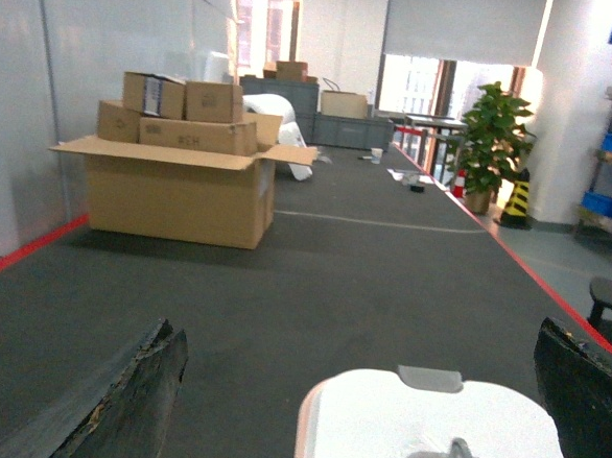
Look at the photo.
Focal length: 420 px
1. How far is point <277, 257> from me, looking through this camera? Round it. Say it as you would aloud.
One hundred ten centimetres.
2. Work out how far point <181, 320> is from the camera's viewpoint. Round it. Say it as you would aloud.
Seventy-eight centimetres.
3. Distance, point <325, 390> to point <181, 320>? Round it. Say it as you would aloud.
Forty-six centimetres.
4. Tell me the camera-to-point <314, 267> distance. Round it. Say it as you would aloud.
One hundred six centimetres.
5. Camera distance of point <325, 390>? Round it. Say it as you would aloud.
Forty centimetres.
